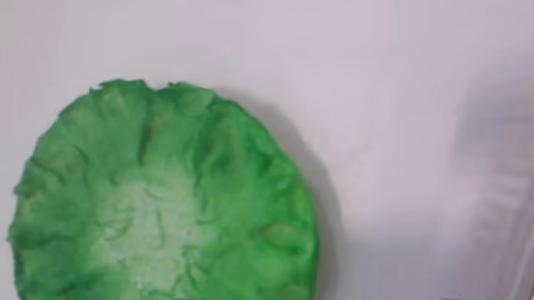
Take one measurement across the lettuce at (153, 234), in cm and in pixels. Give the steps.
True size ≈ 11.4 cm
Endpoints: (16, 189), (314, 288)
Size in the image = √((314 - 16)² + (288 - 189)²) = 314 px
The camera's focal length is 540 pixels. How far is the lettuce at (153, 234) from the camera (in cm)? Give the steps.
Depth = focal length × true size / size in the image = 540 × 11.4 / 314 = 19.6 cm
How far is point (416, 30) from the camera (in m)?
0.190
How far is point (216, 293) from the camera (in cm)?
19.0
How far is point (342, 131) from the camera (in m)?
0.200
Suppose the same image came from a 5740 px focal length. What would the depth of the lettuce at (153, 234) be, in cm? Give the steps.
Depth = focal length × true size / size in the image = 5740 × 11.4 / 314 = 208.4 cm
